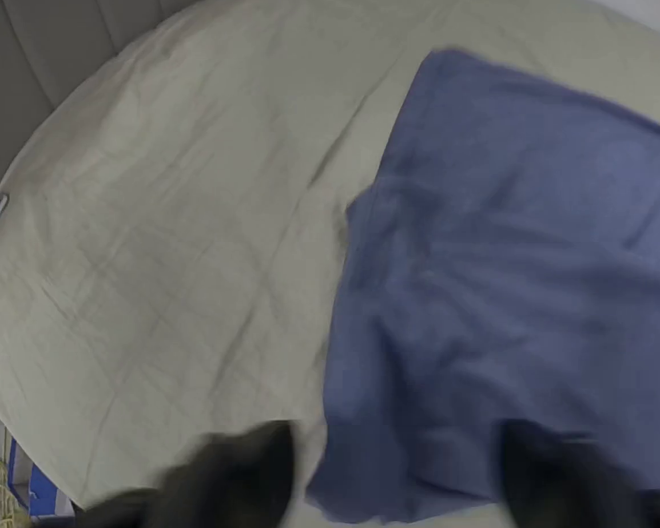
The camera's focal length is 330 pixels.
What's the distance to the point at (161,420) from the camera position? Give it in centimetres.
15.1

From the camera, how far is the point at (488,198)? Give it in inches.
7.3

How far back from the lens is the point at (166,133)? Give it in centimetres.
26.8

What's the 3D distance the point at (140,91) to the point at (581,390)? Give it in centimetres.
51.5

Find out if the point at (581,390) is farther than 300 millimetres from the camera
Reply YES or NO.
NO.

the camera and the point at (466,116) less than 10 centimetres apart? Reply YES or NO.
NO.

